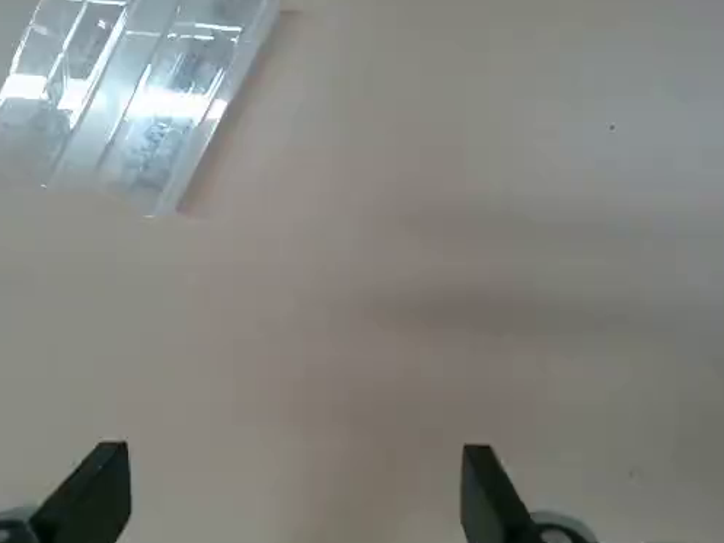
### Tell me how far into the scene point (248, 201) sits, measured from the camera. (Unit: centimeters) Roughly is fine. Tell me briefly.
Measured from the camera, point (248, 201) is 59 cm away.

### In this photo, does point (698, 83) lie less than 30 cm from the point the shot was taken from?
no

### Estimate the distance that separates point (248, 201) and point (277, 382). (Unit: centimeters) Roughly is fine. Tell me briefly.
The direct distance between point (248, 201) and point (277, 382) works out to 20 cm.

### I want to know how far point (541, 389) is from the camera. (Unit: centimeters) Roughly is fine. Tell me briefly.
The range from the camera to point (541, 389) is 64 cm.

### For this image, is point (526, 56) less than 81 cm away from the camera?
yes

